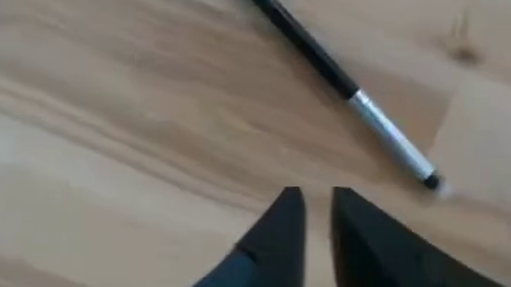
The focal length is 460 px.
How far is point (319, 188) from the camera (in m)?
0.17
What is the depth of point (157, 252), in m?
0.17
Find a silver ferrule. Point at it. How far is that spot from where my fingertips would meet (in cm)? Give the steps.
Where the fingertips would meet: at (323, 201), depth: about 10.9 cm
Silver ferrule: at (363, 103), depth: about 16.1 cm
Forward = object depth - fingertip depth = 16.1 - 10.9 = 5.2 cm
Right of the fingertips: about 1.9 cm
Down from the fingertips: about -2.5 cm
Total distance = sqrt(forward^2 + right^2 + down^2) = sqrt(5.2^2 + 1.9^2 + (-2.5)^2) = 6.1 cm
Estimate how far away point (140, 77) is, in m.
0.15
